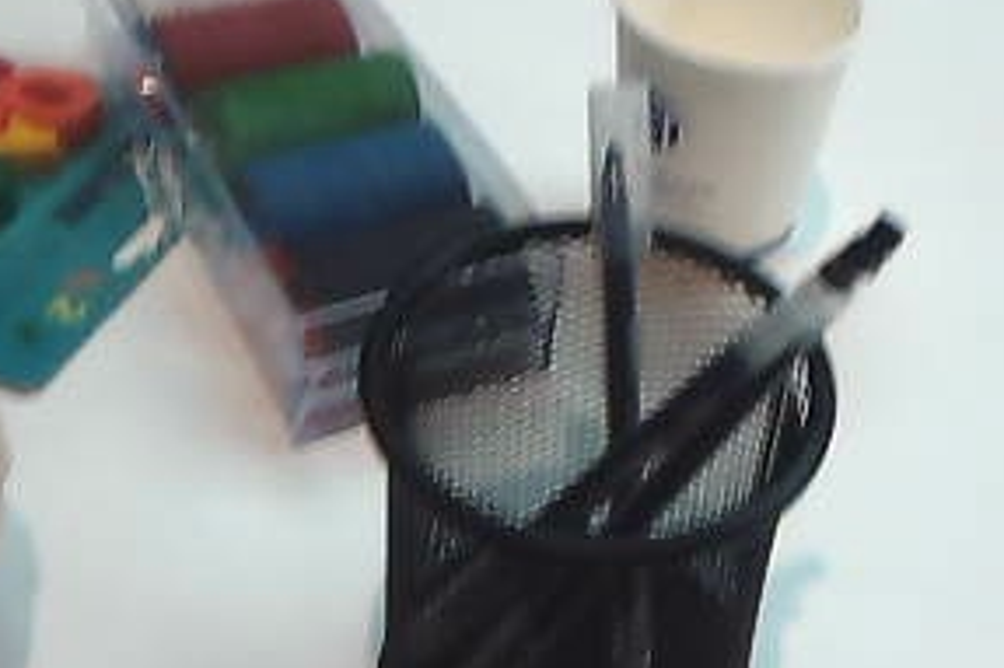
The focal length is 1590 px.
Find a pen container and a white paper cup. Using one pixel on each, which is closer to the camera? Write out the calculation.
Pen container: at (606, 613), depth ~ 28.1 cm
White paper cup: at (736, 26), depth ~ 47.2 cm
Depths: 28.1 < 47.2
Closer to the camera: pen container
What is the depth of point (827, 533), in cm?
40.2
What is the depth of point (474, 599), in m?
0.29
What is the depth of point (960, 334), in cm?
46.7
